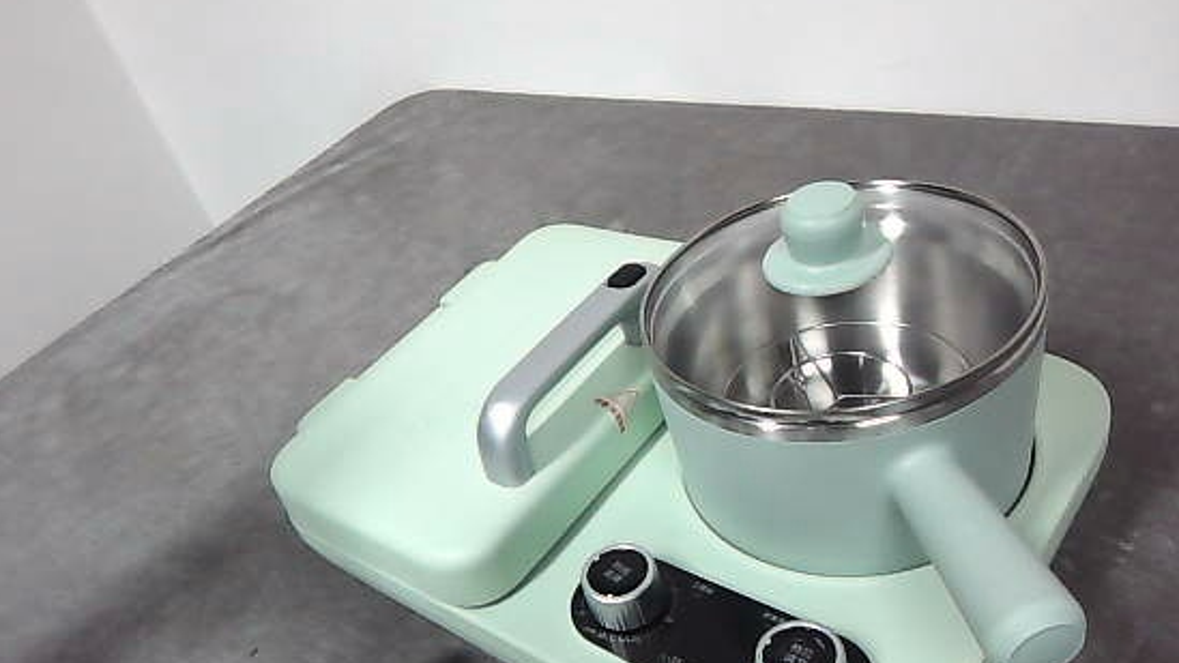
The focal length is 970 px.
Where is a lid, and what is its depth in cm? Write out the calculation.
Pixel: (840, 312)
Edges: (645, 310), (1044, 310)
Apparent size = 1044 − 645 = 399 px
True size ≈ 15.7 cm
Depth = focal length × true size ÷ apparent size = 970 × 15.7 ÷ 399 = 38.2 cm
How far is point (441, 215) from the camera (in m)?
0.878
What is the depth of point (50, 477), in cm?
73.1
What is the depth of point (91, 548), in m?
0.655
